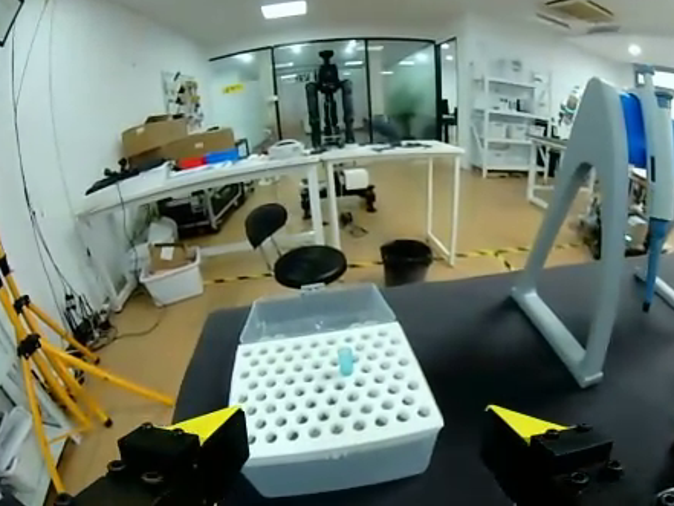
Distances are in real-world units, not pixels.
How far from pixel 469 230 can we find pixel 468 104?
278.0 cm

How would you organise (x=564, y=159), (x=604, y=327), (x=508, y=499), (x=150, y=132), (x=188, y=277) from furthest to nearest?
(x=150, y=132) > (x=188, y=277) > (x=564, y=159) > (x=604, y=327) > (x=508, y=499)

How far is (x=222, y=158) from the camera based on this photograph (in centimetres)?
175.1

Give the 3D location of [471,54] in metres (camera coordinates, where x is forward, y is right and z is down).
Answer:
(3.666, 1.782, -2.872)

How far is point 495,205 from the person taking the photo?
299.2cm

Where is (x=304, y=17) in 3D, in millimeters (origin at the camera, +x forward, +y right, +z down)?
(4164, -590, -3781)

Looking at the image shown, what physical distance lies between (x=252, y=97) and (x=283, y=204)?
113.33 inches

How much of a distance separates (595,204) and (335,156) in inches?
101.09

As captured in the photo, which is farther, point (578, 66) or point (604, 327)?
point (578, 66)

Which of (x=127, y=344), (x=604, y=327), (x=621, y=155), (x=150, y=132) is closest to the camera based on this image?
(x=621, y=155)

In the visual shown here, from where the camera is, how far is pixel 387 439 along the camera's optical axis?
0.156 meters

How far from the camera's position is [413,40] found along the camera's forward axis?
475.2cm

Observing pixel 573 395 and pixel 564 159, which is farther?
pixel 564 159

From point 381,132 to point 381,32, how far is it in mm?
1873

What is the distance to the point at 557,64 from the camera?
11.672 ft

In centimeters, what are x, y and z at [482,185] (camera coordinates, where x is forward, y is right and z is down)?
(366.5, 175.8, -86.9)

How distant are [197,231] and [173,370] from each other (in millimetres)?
1908

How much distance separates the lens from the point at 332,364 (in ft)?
0.715

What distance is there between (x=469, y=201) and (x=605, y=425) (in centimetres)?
327.8

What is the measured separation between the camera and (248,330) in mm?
279

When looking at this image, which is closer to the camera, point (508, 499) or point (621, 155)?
point (508, 499)

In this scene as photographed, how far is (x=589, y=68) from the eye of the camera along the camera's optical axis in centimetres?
350.9

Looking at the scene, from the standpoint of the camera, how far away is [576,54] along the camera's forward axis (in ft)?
11.280
